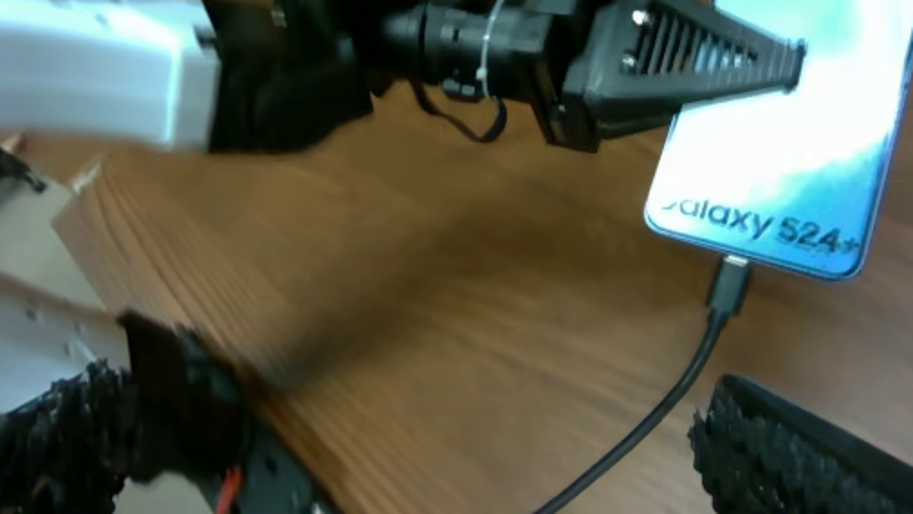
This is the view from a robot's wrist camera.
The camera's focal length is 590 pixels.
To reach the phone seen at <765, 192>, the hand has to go right.
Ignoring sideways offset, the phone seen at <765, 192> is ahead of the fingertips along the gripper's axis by 13 cm.
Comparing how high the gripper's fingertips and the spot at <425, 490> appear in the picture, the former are higher.
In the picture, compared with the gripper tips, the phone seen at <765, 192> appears higher.
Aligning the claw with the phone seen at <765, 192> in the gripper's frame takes 13 cm to the right and 2 cm down.
